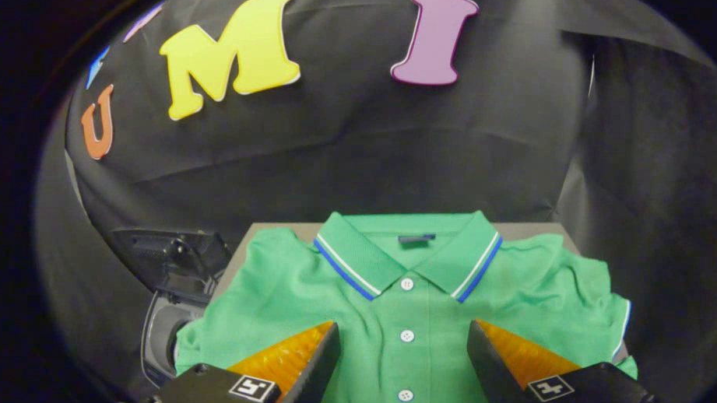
For the point at (250,99) versus the point at (303,383), closer to the camera is the point at (303,383).
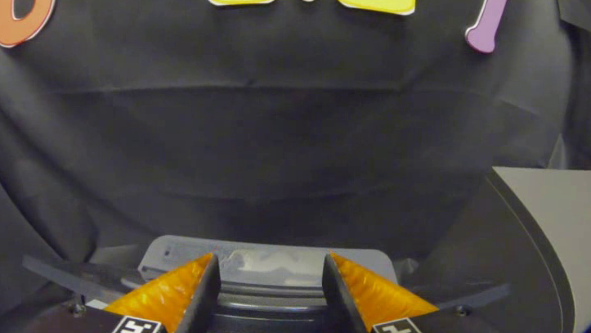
For the point at (115,40) versus the point at (183,158), closer to the camera is the point at (115,40).
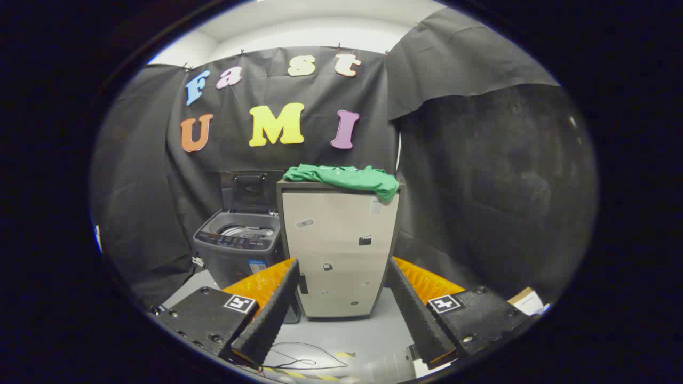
For the point at (285,78) versus the cabinet at pixel (340,250), closer to the camera is the cabinet at pixel (340,250).
